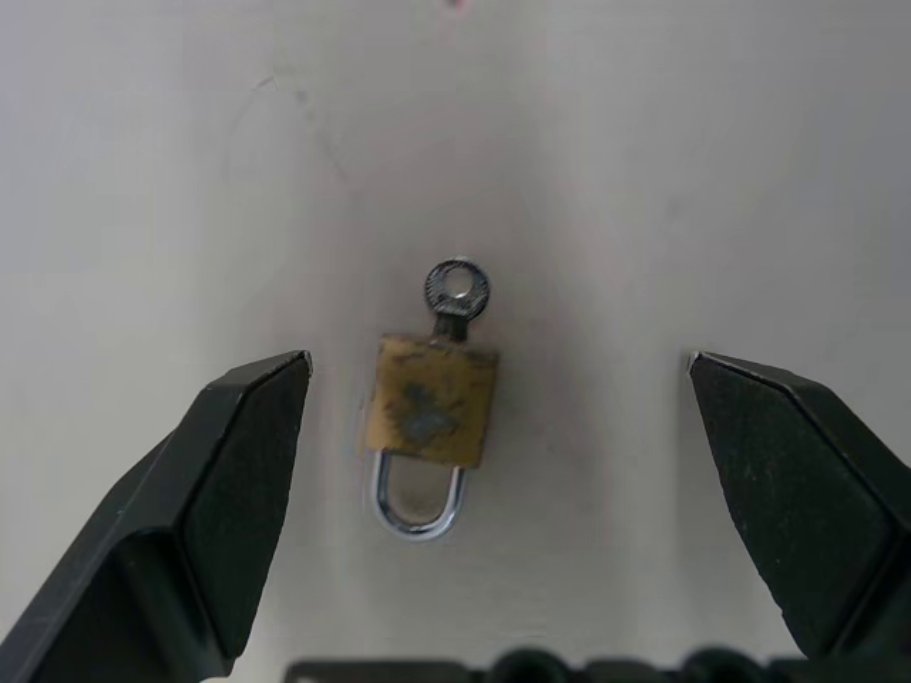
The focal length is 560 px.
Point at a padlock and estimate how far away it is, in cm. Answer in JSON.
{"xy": [429, 416], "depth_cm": 10.4}
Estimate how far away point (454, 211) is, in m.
0.108
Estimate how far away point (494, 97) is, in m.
0.107
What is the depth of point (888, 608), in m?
0.061
